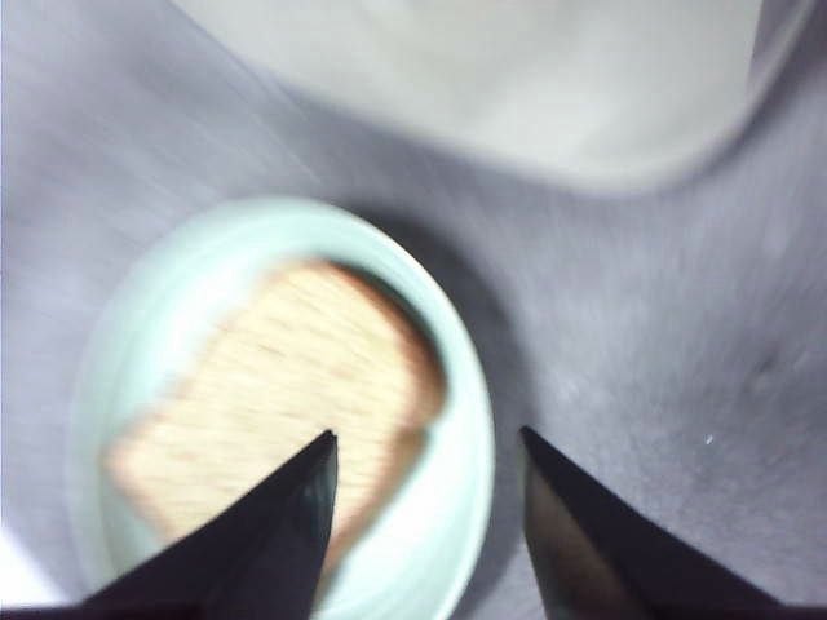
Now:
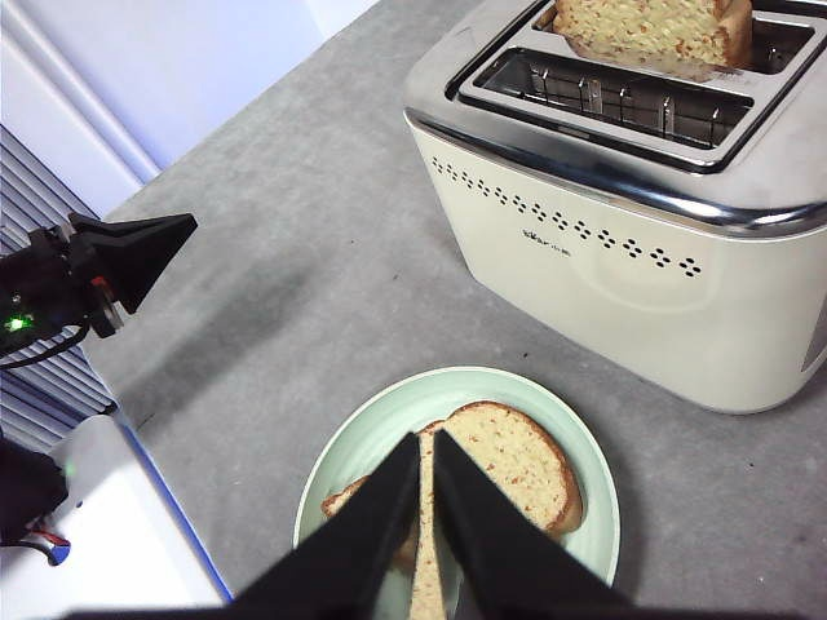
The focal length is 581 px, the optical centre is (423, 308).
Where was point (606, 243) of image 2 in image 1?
out of view
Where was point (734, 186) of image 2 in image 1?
out of view
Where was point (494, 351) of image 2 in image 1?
[305, 175]
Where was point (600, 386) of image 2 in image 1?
[453, 192]
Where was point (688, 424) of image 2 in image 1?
[583, 221]
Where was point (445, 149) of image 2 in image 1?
out of view
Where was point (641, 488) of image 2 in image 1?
[526, 337]
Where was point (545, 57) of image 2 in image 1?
out of view
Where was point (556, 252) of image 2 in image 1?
out of view
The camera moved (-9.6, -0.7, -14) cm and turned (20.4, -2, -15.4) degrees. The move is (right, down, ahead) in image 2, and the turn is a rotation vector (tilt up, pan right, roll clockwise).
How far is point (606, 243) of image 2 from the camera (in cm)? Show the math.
Same point in image 1: out of view, so can't triangulate
Estimated depth ≈ 28.2 cm
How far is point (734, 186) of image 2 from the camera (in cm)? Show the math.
Same point in image 1: out of view, so can't triangulate
Estimated depth ≈ 22.9 cm
